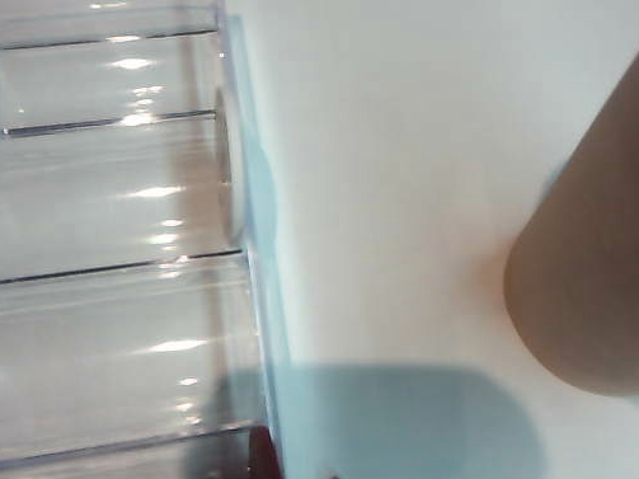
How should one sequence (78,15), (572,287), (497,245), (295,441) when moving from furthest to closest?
1. (78,15)
2. (497,245)
3. (295,441)
4. (572,287)

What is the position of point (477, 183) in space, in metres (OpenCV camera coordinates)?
(0.044, -0.016, 0.163)

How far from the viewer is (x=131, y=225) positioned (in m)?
0.15

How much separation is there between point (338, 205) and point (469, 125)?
0.153 feet

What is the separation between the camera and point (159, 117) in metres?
0.17

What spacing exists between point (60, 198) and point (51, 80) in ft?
0.12

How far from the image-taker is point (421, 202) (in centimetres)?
16.0

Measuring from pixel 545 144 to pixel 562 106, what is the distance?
0.048 feet

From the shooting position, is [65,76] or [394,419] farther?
[65,76]

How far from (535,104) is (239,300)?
0.10 meters

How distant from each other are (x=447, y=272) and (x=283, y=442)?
6.0 centimetres

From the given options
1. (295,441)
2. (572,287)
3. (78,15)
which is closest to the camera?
(572,287)

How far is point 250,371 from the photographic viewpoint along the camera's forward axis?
141 mm

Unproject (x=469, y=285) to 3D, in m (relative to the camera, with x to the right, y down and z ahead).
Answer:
(0.040, 0.012, 0.152)

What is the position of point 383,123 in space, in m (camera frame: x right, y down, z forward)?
(0.019, -0.034, 0.169)

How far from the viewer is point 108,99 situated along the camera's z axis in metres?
0.17

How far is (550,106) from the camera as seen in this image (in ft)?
0.57

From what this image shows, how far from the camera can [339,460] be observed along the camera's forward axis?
0.441 ft

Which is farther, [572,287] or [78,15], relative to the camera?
[78,15]

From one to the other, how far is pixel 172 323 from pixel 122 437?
28 millimetres

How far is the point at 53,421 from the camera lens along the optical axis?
0.14 meters

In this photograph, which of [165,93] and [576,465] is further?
[165,93]

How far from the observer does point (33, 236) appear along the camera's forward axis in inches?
5.95
